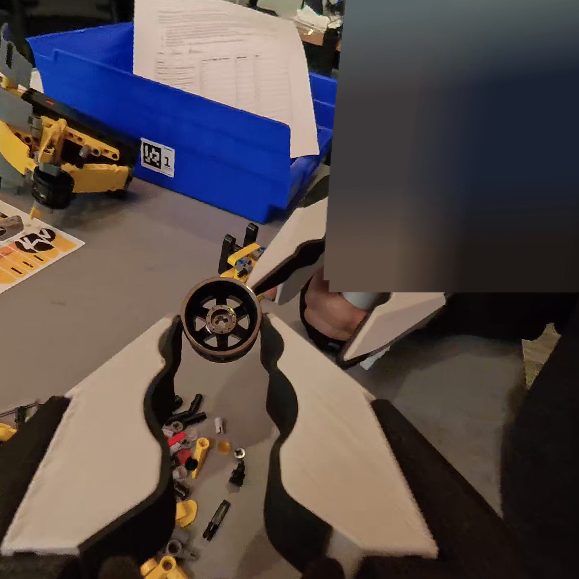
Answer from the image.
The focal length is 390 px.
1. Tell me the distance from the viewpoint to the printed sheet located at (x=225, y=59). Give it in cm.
54.9 centimetres from the camera.
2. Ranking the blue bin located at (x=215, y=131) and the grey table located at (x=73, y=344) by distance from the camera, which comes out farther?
The blue bin, I'd say.
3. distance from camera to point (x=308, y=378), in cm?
10.0 centimetres from the camera.
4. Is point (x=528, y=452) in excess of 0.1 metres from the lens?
Yes
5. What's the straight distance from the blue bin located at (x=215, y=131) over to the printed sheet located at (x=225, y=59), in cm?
It's about 20.2 centimetres.
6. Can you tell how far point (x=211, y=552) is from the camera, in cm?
Depth: 17.5 centimetres.
